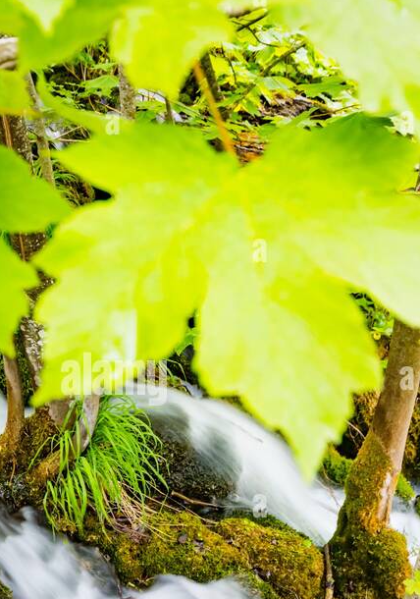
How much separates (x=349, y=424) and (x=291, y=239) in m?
4.51

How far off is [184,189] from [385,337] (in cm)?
470

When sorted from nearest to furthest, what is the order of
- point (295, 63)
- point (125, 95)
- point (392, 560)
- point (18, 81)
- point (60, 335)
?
1. point (60, 335)
2. point (18, 81)
3. point (125, 95)
4. point (392, 560)
5. point (295, 63)

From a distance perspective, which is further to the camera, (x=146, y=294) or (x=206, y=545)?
(x=206, y=545)

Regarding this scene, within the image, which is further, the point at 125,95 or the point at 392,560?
the point at 392,560

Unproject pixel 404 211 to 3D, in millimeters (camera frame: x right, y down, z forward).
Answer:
(149, -64, 595)

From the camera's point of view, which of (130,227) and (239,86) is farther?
(239,86)

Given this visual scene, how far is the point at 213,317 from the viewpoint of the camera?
521 millimetres

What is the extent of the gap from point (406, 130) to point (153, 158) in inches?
71.2

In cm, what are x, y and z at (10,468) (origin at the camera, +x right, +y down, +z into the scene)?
(-109, 92, 365)

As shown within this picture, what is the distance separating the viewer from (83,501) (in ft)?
11.8

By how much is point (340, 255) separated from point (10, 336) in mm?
305

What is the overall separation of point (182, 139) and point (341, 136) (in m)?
0.14

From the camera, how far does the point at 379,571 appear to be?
3.75m

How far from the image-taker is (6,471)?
12.0 ft

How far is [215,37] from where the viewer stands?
1.74ft

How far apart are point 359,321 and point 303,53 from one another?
12.6 ft

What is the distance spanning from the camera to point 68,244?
54 centimetres

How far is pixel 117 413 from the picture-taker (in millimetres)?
4011

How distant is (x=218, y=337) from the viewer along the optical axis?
52 cm

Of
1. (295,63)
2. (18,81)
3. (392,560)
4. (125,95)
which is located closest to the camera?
(18,81)

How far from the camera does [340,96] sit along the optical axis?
3.07 m

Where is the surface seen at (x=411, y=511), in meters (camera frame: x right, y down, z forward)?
(1.32, 1.40, 4.65)
